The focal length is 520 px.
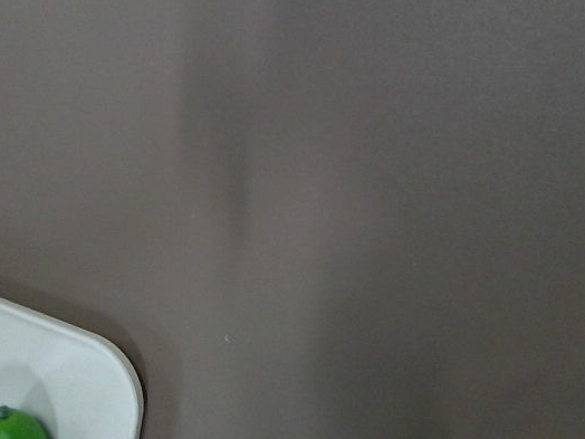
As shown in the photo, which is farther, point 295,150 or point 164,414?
point 164,414

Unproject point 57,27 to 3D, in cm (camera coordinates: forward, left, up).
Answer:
(26.0, 12.1, 9.9)

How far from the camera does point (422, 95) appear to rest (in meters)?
0.210

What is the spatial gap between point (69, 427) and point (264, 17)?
24.5cm

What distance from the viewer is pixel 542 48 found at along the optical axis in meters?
0.193

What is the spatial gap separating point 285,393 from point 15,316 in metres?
0.164

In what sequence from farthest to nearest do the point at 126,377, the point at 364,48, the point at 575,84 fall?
1. the point at 126,377
2. the point at 364,48
3. the point at 575,84

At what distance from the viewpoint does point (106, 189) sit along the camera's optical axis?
0.266 metres

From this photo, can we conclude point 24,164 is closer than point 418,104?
No

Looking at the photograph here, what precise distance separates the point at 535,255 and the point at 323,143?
0.097 m

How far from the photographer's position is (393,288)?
22.6cm

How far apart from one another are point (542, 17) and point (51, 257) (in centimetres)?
26.2

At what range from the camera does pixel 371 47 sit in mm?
213

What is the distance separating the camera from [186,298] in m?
0.260

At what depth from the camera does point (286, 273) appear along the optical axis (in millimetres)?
241

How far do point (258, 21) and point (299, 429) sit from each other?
0.191 meters

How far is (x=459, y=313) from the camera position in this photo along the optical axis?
8.60 inches

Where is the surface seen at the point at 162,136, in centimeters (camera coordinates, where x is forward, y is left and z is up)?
(25.1, 6.4, 4.0)

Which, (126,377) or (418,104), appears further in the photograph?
(126,377)

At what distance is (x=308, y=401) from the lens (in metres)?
0.247

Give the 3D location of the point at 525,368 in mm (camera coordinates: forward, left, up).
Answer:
(213, -95, -61)

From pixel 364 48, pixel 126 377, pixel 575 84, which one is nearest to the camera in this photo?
pixel 575 84

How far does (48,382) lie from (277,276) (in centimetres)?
15.5
